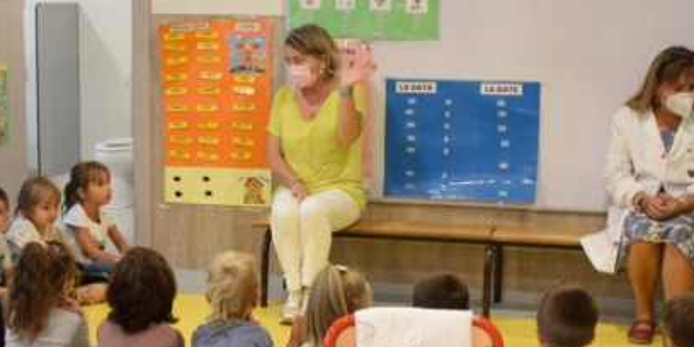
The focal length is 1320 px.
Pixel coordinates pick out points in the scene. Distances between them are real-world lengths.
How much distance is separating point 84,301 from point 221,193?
2.87 ft

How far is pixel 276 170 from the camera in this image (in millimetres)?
6030

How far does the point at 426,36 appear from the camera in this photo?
599 cm

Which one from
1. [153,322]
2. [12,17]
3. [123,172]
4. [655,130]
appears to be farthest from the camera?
[123,172]

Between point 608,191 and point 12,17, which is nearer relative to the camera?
point 608,191

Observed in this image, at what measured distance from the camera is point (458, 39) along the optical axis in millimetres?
5966

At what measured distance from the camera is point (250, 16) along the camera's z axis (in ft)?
20.3

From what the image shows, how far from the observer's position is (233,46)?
621 cm

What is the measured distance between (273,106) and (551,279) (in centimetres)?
151

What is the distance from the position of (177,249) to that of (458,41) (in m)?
1.72

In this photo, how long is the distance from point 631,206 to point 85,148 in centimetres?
477

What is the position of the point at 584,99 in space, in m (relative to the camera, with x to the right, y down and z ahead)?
(1.05, -0.33, 5.90)

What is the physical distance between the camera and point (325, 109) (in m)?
5.90

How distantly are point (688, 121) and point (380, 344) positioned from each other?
9.77 ft

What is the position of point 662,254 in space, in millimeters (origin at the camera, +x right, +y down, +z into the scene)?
(1338, 343, 5642)

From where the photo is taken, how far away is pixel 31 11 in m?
8.82

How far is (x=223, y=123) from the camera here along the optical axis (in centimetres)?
629

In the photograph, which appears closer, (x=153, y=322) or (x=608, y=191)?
(x=153, y=322)

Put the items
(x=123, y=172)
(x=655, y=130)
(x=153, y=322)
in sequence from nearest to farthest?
(x=153, y=322), (x=655, y=130), (x=123, y=172)

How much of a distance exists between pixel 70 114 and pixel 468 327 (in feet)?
21.3

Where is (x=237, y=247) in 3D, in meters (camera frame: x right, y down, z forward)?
(-0.53, 0.36, 6.42)

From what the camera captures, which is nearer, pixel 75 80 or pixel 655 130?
pixel 655 130

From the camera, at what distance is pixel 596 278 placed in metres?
6.02
